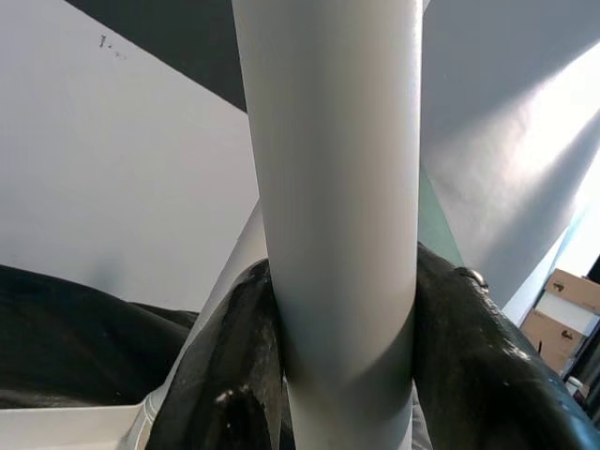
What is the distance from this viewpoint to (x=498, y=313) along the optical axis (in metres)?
0.063

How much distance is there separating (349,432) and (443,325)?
0.032 meters

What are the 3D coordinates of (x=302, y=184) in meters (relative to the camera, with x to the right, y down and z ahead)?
(-0.001, -0.008, 0.064)

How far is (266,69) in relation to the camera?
0.062 meters

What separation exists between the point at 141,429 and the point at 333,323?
356 mm

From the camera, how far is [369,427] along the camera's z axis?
79 mm

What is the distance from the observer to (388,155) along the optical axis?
64 millimetres

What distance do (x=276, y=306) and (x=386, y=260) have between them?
0.078 ft

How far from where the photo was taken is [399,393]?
3.10 inches

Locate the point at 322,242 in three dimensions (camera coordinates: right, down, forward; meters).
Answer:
(0.003, 0.002, 0.066)

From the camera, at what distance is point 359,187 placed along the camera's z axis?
0.208 feet

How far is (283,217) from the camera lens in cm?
6.8

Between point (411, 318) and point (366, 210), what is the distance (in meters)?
0.024

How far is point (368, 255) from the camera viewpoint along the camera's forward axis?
6.6 cm

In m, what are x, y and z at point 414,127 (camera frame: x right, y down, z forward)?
(0.019, -0.018, 0.066)

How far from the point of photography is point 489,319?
0.061m
